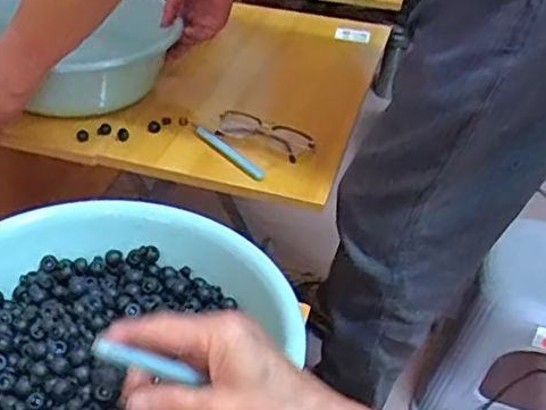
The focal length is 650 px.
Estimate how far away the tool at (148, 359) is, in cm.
35.0
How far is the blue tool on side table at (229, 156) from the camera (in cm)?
83.2
